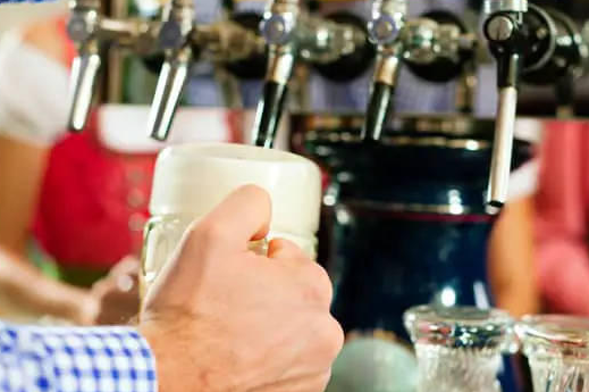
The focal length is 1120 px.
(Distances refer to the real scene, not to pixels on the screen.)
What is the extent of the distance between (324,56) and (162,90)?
5.2 inches

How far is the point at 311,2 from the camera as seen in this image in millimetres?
898

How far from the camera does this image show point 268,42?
78 centimetres

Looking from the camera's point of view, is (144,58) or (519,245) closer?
(144,58)

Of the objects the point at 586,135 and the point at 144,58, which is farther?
the point at 586,135

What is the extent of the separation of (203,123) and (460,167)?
3.89 ft

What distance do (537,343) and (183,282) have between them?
0.22 metres

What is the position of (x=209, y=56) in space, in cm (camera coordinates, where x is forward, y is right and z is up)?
(90, -7, 11)

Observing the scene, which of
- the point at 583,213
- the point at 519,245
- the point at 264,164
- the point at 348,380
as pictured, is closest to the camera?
the point at 264,164

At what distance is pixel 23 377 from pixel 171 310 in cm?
9

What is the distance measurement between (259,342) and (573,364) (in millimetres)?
196

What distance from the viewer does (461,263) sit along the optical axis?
0.88 m

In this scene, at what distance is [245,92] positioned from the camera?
3.07 ft

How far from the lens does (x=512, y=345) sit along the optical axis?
2.42ft

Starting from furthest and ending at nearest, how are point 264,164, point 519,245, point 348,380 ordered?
point 519,245, point 348,380, point 264,164

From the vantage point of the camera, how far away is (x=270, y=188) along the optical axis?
0.65 meters

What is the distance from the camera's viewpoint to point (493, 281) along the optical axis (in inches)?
70.5

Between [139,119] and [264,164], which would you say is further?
[139,119]

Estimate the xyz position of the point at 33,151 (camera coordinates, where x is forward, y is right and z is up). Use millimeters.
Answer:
(2031, -475, 81)

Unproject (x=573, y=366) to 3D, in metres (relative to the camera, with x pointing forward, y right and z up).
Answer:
(0.67, 0.17, -0.10)

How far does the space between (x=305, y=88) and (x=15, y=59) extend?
1.19 m

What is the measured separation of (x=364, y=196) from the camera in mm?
884

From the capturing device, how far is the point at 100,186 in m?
2.04
